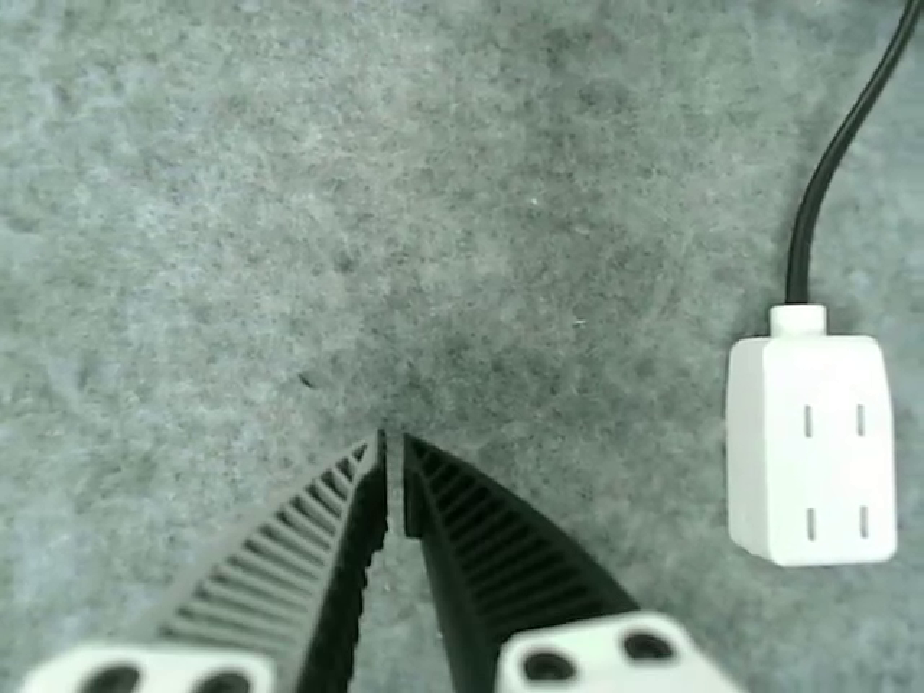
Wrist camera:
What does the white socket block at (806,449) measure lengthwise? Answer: around 56mm
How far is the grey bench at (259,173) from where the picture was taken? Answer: around 144mm
